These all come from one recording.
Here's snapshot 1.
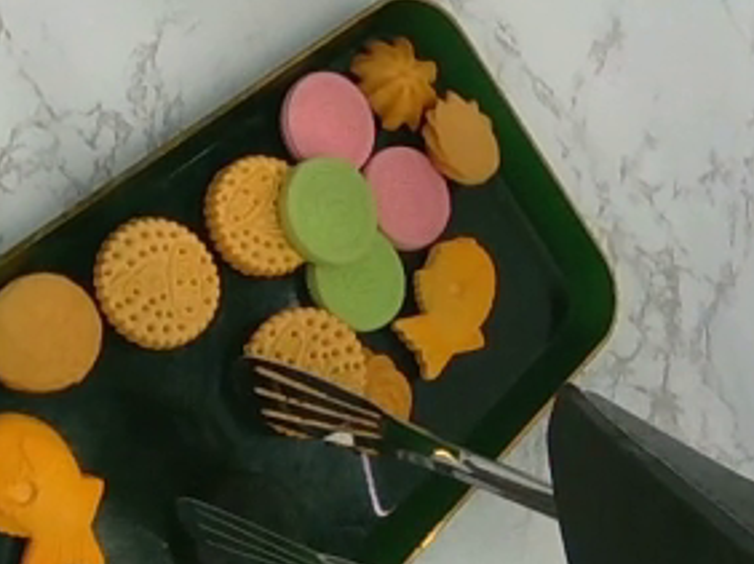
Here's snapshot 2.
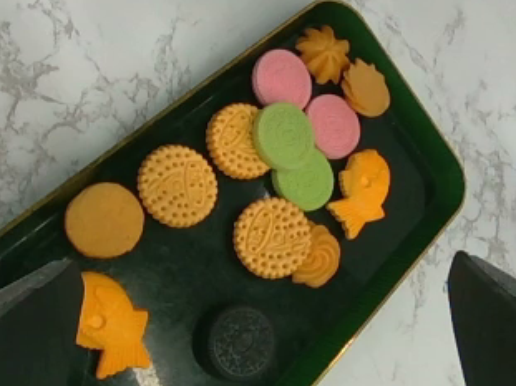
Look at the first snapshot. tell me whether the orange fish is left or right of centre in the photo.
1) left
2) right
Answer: 1
